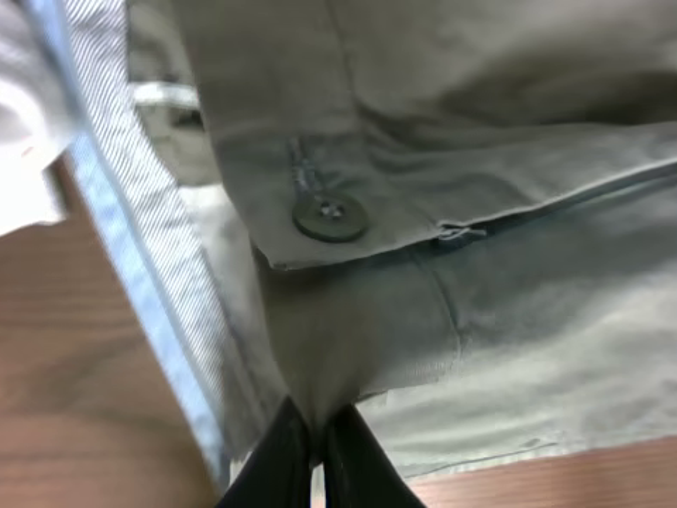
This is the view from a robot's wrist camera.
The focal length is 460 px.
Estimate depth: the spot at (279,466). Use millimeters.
63 mm.
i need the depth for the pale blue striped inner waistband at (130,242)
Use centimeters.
19.4 cm.
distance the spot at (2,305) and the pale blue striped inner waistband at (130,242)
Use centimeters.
7.6 cm.
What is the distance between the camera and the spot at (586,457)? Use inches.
11.5 in.
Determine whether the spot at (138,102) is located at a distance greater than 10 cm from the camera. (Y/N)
Y.
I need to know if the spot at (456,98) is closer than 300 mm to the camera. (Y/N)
Y.
